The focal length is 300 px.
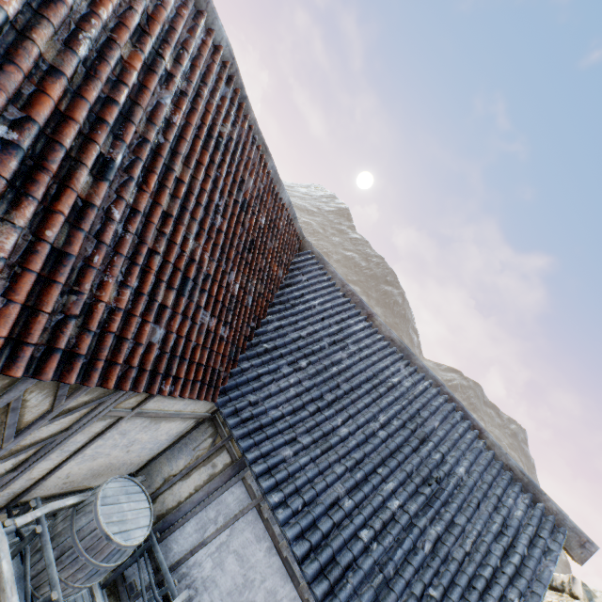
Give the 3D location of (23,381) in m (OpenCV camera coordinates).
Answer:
(-2.05, 0.59, 2.22)

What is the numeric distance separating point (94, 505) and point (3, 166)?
3974mm

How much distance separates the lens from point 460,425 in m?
5.48

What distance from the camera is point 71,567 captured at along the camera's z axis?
3.56m

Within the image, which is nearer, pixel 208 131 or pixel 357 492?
pixel 208 131

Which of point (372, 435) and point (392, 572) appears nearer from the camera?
point (392, 572)

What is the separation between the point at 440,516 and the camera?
430 cm

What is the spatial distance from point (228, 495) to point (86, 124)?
501 centimetres

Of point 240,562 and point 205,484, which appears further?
point 205,484

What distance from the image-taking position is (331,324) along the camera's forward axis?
6.23m

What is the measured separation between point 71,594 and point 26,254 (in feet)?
14.8

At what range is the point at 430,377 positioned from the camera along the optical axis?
19.7 feet

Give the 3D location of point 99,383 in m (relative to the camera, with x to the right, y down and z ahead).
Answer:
(-1.71, 0.70, 2.55)

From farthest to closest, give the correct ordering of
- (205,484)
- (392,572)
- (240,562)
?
(205,484)
(240,562)
(392,572)

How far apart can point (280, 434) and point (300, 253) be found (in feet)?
14.6

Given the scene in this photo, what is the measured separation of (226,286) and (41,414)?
2.47 metres

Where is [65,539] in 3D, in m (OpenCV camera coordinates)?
(-2.83, 2.87, 3.62)

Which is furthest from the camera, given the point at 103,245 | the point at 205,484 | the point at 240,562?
the point at 205,484

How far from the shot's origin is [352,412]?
495 cm

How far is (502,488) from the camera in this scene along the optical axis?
4.88 m

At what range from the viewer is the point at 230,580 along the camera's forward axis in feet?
14.0

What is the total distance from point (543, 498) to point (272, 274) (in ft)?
19.8

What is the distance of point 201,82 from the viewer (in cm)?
356
